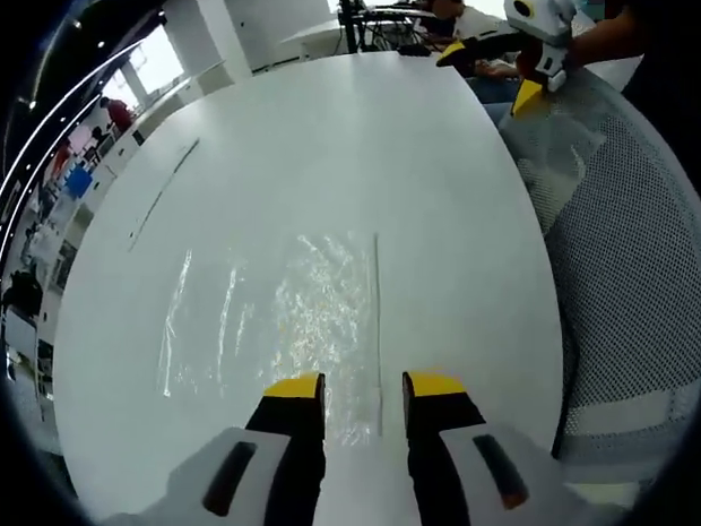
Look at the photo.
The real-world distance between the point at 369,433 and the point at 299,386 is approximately 8.8 cm.
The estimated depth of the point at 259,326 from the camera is 18.9 cm.
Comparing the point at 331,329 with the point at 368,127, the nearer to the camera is the point at 331,329.
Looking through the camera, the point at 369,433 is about 13.6 cm away.
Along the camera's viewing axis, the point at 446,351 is 15.5 cm out.
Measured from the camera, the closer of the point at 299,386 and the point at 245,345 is the point at 299,386.
